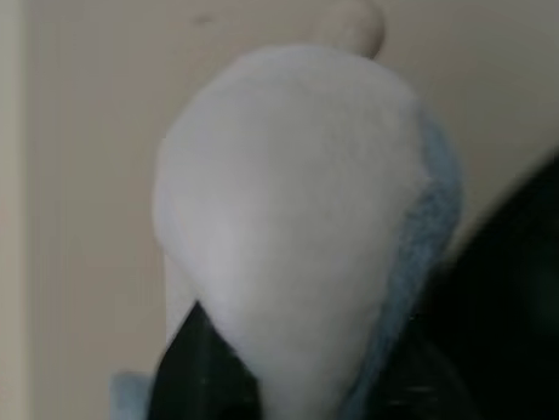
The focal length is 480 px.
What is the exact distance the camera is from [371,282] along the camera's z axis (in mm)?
63

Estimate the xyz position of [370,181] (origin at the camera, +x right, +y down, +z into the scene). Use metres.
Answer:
(0.012, -0.004, 0.063)

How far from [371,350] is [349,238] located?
0.02 metres

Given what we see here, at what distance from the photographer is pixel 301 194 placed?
0.202 ft

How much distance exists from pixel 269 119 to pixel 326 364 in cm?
3.4

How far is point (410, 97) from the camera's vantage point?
73 mm

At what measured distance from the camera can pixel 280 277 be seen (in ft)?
0.20

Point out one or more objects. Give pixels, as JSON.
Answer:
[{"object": "black case", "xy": [548, 344]}]

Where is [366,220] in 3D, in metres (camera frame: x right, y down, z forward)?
(0.011, 0.001, 0.062)

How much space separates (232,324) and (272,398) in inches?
0.44

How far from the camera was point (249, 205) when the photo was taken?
0.201ft

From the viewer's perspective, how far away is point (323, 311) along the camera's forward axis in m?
0.06

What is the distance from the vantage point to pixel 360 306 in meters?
0.06

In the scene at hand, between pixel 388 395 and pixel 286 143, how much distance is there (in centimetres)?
3.5

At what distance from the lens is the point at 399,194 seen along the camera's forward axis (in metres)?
0.06
